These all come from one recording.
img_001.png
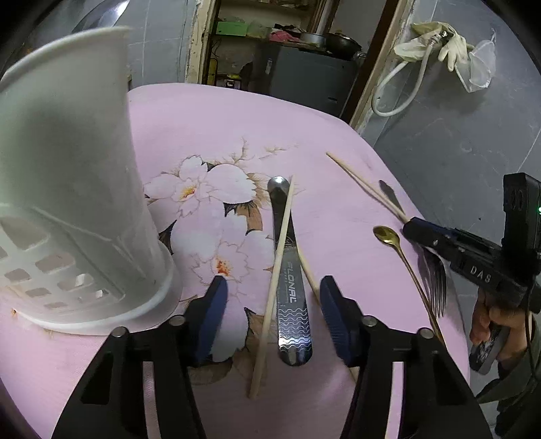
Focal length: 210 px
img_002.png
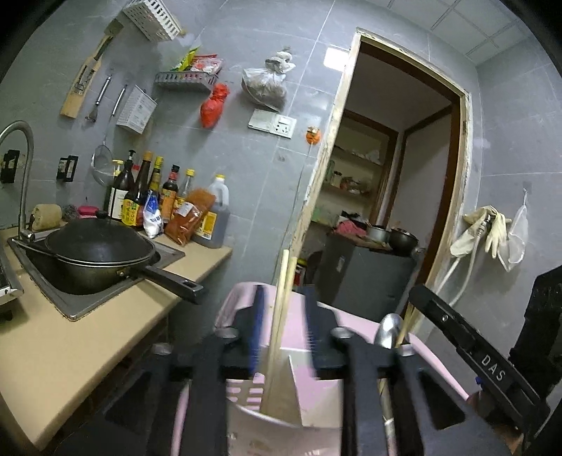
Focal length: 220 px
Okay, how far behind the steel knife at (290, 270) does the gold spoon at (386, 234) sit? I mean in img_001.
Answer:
3.5 cm
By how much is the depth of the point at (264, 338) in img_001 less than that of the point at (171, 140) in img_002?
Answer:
63.9 cm
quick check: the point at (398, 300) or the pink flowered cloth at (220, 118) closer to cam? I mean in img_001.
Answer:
the point at (398, 300)
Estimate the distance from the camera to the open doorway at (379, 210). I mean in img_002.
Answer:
197.3 cm
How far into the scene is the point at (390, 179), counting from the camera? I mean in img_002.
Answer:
191.2 cm
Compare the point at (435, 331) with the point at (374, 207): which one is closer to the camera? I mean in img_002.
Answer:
the point at (435, 331)
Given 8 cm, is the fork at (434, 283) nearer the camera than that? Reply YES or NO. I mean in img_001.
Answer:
NO
